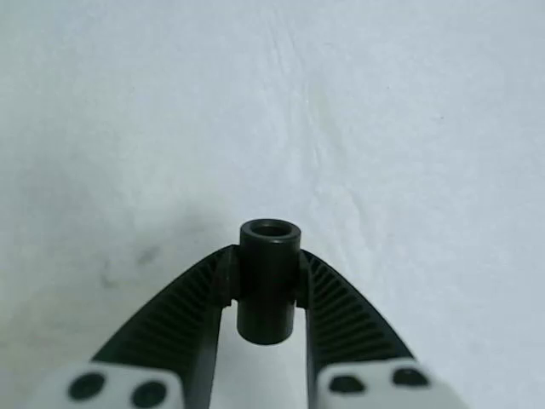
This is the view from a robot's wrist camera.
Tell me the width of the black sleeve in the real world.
2.0 centimetres, roughly.

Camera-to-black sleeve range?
Around 12.3 centimetres.

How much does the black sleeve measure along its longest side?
4.3 centimetres or so.

